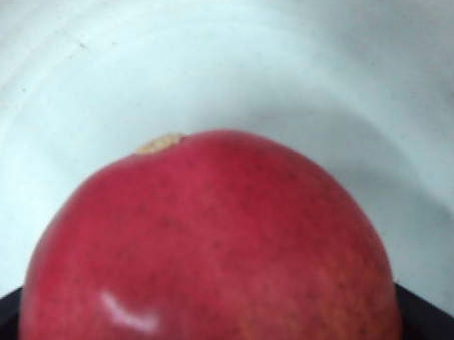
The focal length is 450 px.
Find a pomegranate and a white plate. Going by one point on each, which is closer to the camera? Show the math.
Pomegranate: at (210, 273), depth ≈ 7.0 cm
White plate: at (231, 43), depth ≈ 14.8 cm
Comparison: 7.0 < 14.8
Closer: pomegranate
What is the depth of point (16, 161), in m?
0.155
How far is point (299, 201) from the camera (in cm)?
8.0
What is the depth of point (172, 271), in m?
0.070
